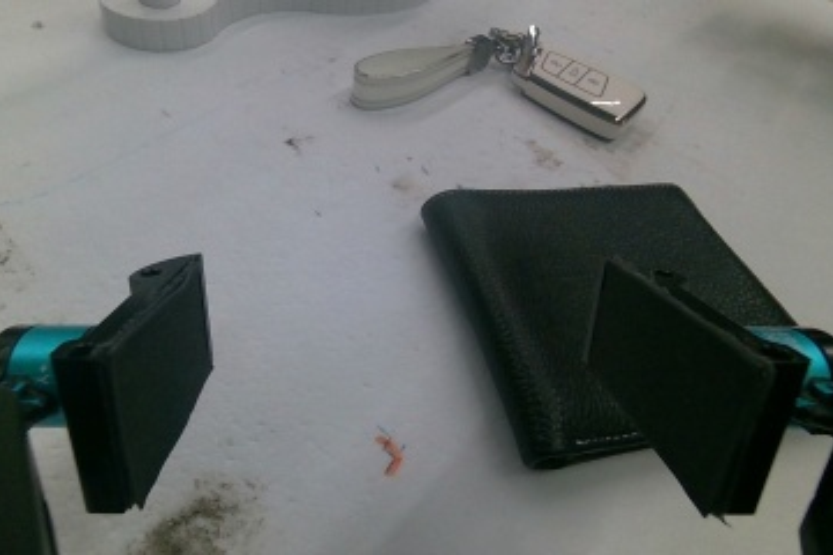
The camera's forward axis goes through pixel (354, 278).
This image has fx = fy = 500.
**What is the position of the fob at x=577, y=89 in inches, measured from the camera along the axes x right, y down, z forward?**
(4.4, -3.7, 9.8)

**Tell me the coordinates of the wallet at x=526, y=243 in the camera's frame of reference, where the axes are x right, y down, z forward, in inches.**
(2.4, -0.5, 7.1)

